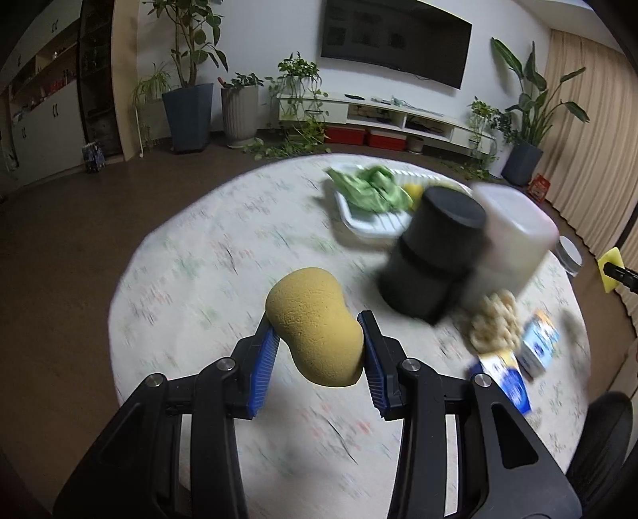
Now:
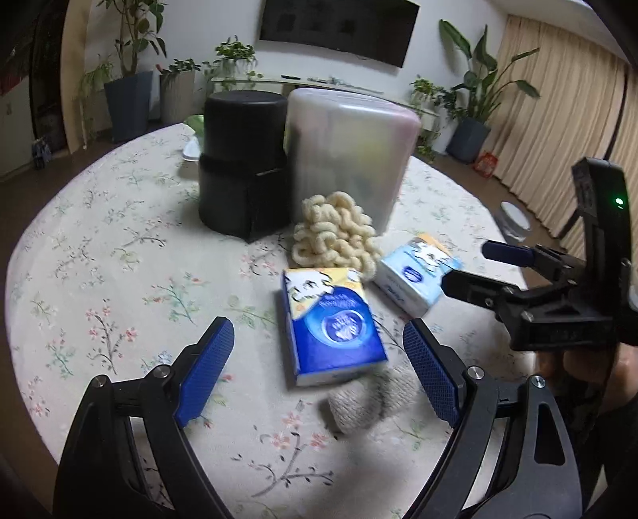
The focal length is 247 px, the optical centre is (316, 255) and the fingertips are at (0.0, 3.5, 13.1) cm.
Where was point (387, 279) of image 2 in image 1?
[524, 353]
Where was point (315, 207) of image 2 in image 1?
[495, 305]
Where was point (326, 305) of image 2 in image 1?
[507, 383]
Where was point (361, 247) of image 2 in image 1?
[514, 333]
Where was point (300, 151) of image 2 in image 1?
[484, 259]
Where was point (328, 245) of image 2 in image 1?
[500, 335]
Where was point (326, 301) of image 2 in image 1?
[506, 380]
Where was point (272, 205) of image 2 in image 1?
[455, 296]
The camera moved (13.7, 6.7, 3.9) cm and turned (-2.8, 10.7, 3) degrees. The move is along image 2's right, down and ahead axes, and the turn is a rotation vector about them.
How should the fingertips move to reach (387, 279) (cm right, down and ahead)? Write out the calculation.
Same point in image 1: (524, 353)
Lens distortion: too large to triangulate
Estimated depth ≈ 18.4 cm
Right of the camera ≈ 5.5 cm
Down from the camera ≈ 1.8 cm
Offset = (right, down, depth) − fingertips = (5.5, 1.8, 18.4) − (0.0, 3.5, 13.1) = (5.5, -1.7, 5.3) cm
Between the fingers? no
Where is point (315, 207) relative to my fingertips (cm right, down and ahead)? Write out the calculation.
Same point in image 1: (495, 305)
Lens distortion: too large to triangulate
Estimated depth ≈ 17.7 cm
Right of the camera = (x − centre x) × depth ÷ focal length = (315 − 316) × 17.7 ÷ 247 = -0.1 cm
Down from the camera = (y − centre y) × depth ÷ focal length = (207 − 255) × 17.7 ÷ 247 = -3.4 cm
Offset = (right, down, depth) − fingertips = (-0.1, -3.4, 17.7) − (0.0, 3.5, 13.1) = (-0.1, -6.9, 4.6) cm
Between the fingers? no
